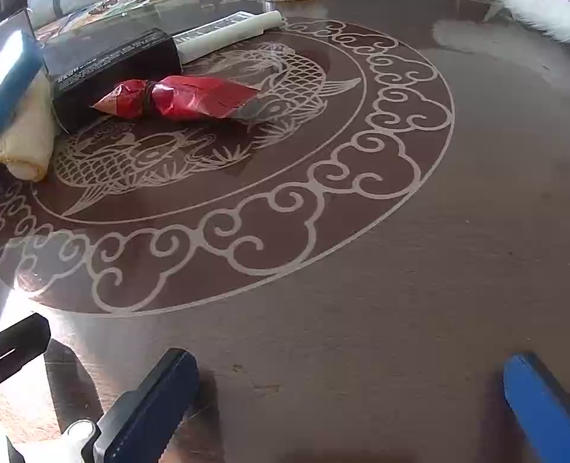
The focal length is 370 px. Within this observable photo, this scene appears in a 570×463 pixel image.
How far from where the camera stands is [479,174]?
158mm

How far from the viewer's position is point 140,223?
0.167 m

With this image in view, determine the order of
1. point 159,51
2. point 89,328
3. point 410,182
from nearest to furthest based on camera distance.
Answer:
point 89,328 < point 410,182 < point 159,51

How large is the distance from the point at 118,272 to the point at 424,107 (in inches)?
7.38

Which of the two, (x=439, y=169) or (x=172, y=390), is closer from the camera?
(x=172, y=390)

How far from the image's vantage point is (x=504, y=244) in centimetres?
13.1

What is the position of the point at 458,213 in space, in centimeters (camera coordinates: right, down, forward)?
(7.4, -0.8, 14.5)

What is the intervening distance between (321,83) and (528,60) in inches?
7.55

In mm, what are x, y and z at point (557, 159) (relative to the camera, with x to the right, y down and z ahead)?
(150, -43, 160)

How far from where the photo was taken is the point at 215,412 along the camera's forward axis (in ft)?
0.356

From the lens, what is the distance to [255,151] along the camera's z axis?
188 mm

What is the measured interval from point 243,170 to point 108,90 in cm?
14.8

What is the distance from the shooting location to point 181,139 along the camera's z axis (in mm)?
207

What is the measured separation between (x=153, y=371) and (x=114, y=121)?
20.4 cm

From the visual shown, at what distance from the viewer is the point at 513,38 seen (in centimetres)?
27.4

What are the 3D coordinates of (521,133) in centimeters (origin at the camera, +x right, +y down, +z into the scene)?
(13.6, -6.1, 17.7)

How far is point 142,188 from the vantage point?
0.183 m

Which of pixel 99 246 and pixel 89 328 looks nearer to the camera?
pixel 89 328

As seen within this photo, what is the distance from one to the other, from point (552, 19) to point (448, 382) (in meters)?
0.391

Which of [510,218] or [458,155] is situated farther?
[458,155]

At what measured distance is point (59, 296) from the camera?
14.8 centimetres

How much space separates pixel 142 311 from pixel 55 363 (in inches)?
1.93

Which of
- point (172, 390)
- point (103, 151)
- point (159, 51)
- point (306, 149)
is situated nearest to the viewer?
point (172, 390)
